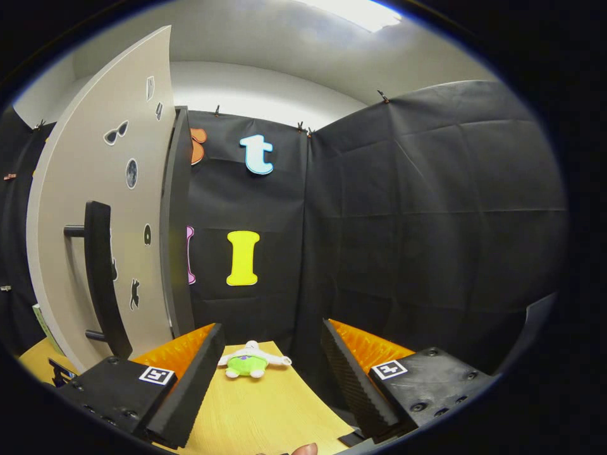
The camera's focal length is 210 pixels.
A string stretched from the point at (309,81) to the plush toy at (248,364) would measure 197.6 centimeters.
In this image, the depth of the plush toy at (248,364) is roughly 45.4 centimeters.
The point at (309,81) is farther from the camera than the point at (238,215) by 37.1 centimeters.
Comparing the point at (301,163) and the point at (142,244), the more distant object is the point at (301,163).
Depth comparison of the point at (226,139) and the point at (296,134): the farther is the point at (296,134).
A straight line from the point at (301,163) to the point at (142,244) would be 96.8 centimeters long.
